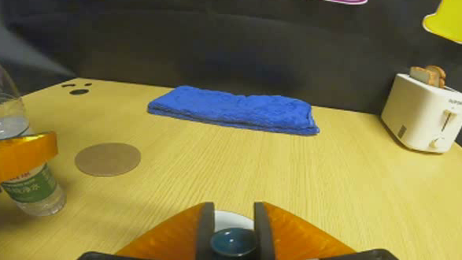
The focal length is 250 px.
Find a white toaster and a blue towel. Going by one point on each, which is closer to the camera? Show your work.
White toaster: at (424, 113), depth: about 40.6 cm
Blue towel: at (274, 113), depth: about 53.9 cm
Depths: 40.6 < 53.9
Closer: white toaster
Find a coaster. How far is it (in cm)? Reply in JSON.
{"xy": [109, 158], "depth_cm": 35.0}
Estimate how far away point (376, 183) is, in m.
0.334
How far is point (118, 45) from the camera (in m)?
0.638
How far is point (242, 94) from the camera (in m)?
0.671
